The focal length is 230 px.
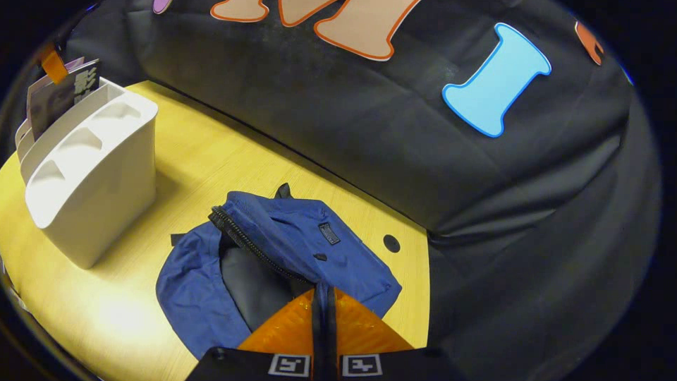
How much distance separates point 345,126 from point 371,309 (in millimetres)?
381

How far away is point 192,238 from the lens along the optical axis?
0.847ft

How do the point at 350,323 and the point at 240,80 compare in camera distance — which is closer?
the point at 350,323

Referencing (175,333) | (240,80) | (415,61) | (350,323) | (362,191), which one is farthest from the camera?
(362,191)

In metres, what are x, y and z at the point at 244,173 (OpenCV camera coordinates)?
(-0.198, -0.041, 0.446)

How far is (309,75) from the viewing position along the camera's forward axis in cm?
36.5

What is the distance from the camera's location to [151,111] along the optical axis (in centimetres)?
20.5

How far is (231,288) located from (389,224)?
42.1cm

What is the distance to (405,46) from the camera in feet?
0.929

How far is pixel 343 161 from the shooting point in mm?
501

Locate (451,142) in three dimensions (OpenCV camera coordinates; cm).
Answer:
(21.4, -10.3, 37.9)

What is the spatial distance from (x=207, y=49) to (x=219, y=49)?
0.040 m

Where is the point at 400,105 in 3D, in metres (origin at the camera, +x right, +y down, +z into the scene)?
(0.110, -0.171, 0.364)

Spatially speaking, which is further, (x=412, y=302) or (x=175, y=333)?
(x=412, y=302)

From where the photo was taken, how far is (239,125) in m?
0.547

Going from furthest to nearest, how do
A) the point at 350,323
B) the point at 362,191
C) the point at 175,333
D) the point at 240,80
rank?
1. the point at 362,191
2. the point at 240,80
3. the point at 175,333
4. the point at 350,323

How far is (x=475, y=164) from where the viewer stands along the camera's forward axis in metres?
0.392

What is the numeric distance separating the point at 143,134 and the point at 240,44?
29.1 centimetres

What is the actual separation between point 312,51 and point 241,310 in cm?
47.1

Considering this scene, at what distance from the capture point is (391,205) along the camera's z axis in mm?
561

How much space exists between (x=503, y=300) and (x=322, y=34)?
2.816 ft

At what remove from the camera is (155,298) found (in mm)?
197

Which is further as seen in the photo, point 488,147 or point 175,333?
point 488,147
